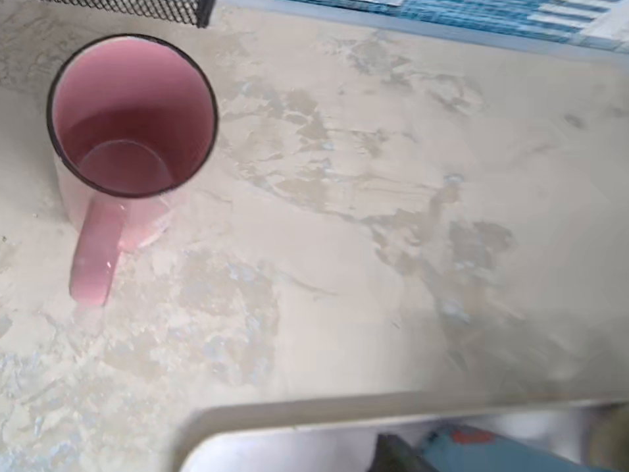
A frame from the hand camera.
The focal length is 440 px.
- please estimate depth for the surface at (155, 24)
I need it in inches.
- ~13.5 inches.
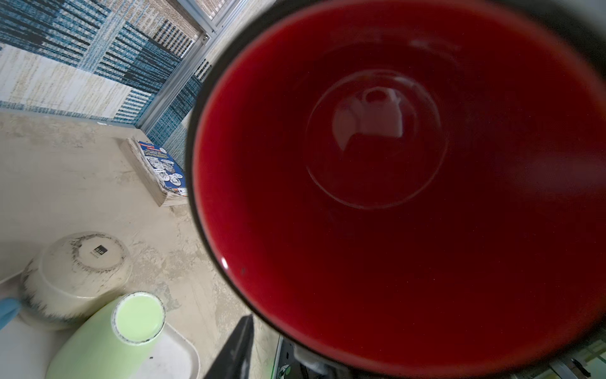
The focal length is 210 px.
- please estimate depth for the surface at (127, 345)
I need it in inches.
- ~8.6 inches.
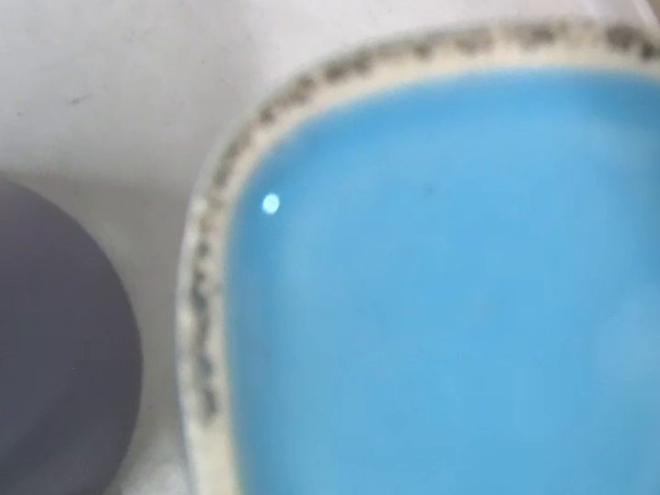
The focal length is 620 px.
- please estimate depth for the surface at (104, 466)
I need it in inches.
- ~6.1 inches.
